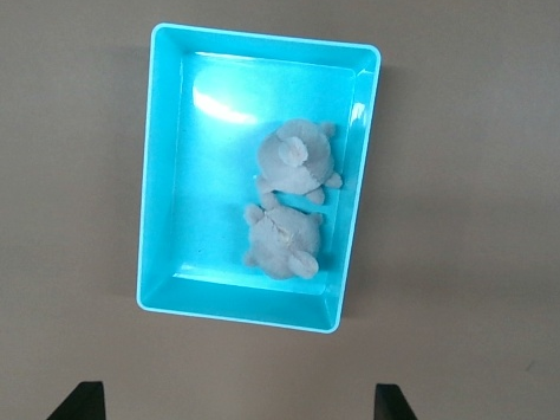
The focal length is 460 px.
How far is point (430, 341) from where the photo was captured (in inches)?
25.24

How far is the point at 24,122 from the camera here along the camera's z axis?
604 millimetres

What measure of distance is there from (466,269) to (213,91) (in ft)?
1.348

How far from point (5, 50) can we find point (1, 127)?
0.098 metres

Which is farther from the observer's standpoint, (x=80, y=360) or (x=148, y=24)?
(x=80, y=360)

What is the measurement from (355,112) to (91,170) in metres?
0.354

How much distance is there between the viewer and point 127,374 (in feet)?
2.166

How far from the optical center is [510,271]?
2.041 ft

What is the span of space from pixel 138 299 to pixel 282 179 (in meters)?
0.223

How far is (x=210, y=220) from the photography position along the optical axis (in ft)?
2.038

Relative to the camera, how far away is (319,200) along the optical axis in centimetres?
59.4

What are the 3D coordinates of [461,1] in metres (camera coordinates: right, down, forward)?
(0.219, -0.250, 0.570)

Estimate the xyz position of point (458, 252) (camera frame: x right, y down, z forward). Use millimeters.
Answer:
(241, 58, 620)

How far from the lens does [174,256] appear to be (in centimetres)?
62.6

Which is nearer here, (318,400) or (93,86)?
(93,86)

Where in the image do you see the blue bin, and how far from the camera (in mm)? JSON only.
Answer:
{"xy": [162, 174], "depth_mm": 561}

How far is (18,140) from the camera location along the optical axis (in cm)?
60.8

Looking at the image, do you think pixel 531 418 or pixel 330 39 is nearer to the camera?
pixel 330 39
